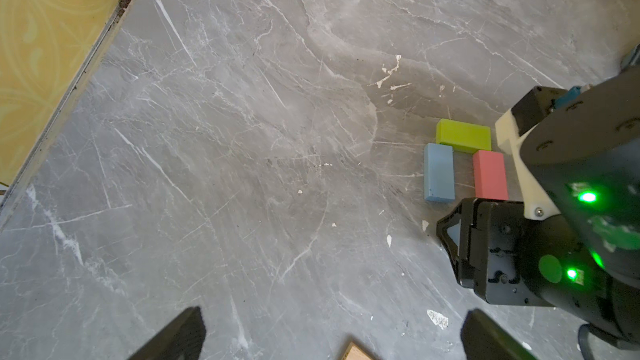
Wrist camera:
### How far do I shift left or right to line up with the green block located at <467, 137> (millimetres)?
164 millimetres to the right or so.

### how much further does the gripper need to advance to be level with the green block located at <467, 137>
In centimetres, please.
It's 23.4 centimetres.

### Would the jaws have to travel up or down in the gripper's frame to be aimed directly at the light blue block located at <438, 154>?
For pointing at the light blue block located at <438, 154>, the required vertical shift in the end effector's frame is down.

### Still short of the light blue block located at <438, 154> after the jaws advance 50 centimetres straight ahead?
Nope

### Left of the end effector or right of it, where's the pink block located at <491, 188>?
The answer is right.

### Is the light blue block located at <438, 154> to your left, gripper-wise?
Nope

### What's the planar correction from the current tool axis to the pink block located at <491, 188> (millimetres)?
In the end effector's frame, pointing the fingers straight at the pink block located at <491, 188> calls for a shift of 179 millimetres to the right and 58 millimetres down.

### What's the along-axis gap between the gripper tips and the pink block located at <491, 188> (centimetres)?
The pink block located at <491, 188> is 19.0 centimetres ahead.

